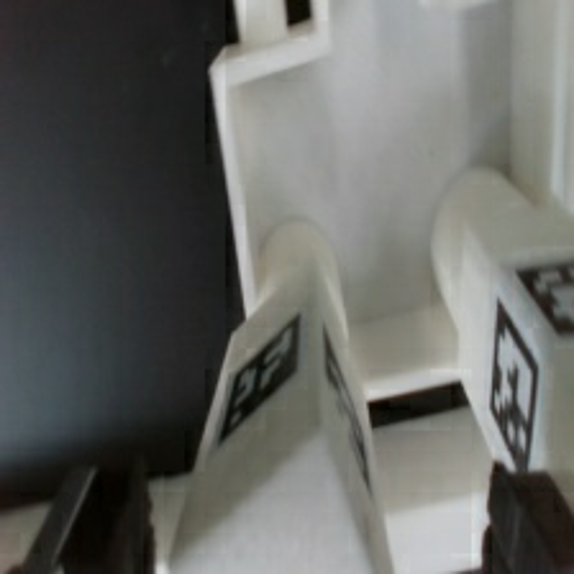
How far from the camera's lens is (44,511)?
0.597 feet

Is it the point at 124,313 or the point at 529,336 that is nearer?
the point at 529,336

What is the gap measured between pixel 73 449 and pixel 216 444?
4.74 inches

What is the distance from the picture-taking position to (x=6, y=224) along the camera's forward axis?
0.503 ft

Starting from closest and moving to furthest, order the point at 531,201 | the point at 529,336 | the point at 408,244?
1. the point at 529,336
2. the point at 531,201
3. the point at 408,244

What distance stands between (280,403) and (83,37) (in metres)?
0.109

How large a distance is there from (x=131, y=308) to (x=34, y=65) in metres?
0.059

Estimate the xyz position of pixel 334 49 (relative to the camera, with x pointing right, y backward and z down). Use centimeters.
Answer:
(1.5, -13.9, -4.5)

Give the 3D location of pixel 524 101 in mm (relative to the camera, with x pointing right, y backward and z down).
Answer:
(79, -137, -34)

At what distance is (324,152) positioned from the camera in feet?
0.484

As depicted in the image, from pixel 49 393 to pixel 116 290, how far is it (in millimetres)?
42

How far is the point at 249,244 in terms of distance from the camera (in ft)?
0.428

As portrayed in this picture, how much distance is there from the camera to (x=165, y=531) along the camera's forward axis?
0.164 meters

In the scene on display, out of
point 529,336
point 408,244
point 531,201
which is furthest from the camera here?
point 408,244

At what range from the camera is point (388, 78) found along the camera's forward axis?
0.142 m

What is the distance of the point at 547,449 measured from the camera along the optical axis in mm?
89

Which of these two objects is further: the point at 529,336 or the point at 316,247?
the point at 316,247

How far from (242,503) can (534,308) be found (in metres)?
0.074

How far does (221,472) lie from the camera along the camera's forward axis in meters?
0.080

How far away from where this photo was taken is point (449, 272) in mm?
140

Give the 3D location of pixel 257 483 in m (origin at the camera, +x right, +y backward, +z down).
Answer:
(-0.006, -0.069, 0.019)

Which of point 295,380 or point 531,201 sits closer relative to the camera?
point 295,380

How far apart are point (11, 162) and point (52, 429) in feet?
0.216
